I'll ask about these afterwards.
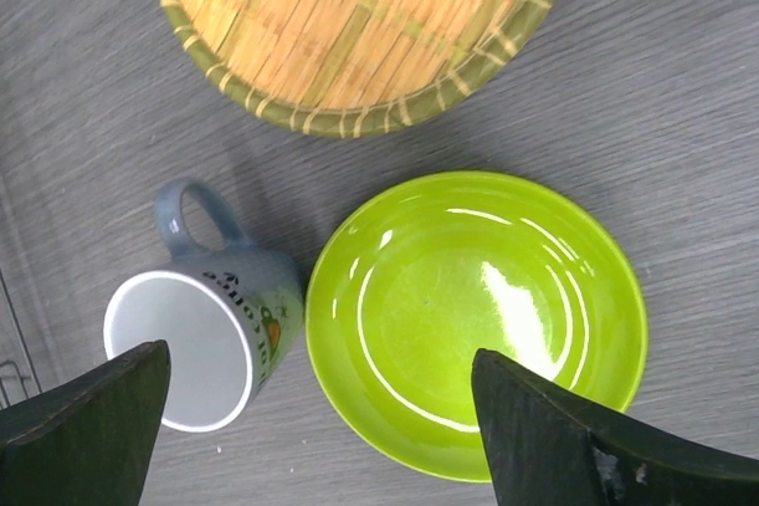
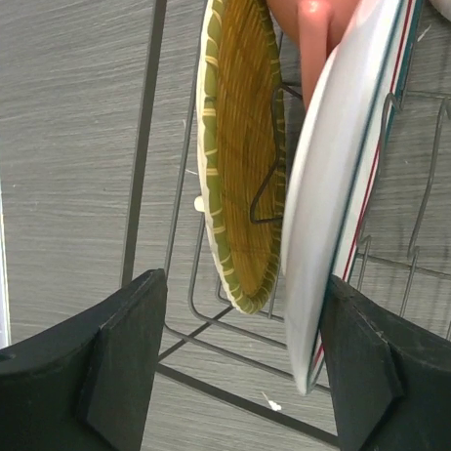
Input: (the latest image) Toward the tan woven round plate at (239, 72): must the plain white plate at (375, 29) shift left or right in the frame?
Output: Left.
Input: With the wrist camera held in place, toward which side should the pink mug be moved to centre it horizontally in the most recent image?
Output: Left.
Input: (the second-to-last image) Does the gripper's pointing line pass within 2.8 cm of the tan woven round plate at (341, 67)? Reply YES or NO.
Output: YES.
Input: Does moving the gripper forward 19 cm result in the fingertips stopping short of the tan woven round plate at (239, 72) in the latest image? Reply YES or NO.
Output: NO.
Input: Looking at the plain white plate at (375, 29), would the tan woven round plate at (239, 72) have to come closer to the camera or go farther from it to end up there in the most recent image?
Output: Closer.
